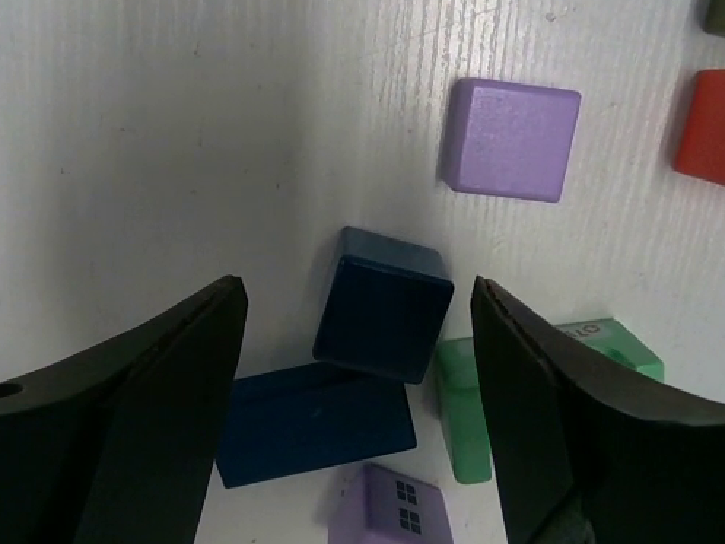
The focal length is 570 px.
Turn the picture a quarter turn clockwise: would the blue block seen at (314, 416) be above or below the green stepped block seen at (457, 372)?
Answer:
above
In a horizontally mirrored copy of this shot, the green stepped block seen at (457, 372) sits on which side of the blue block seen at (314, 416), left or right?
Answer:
left
